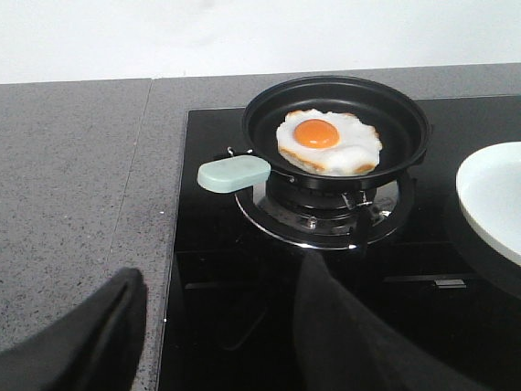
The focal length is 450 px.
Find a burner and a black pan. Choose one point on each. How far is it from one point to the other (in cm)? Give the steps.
Burner: at (333, 226), depth ≈ 40.5 cm
Black pan: at (399, 122), depth ≈ 41.7 cm
Difference across the image ≈ 11.5 cm
Depth difference = 41.7 − 40.5 = 1.2 cm
Distance = √(difference across the image² + depth difference²) = √(11.5² + 1.2²) = 11.6 cm
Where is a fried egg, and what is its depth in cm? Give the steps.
Pixel: (331, 143)
Opposite edges: (276, 136), (380, 150)
Apparent span = √((380 − 276)² + (150 − 136)²) = 105 px
Real span ≈ 9.1 cm
Distance from the camera = focal length × real span ÷ apparent span = 450 × 9.1 ÷ 105 = 39.0 cm
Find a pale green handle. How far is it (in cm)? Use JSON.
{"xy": [227, 175], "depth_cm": 31.0}
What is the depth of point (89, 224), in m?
0.442
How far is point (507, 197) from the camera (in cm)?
43.3
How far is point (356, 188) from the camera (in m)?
0.354
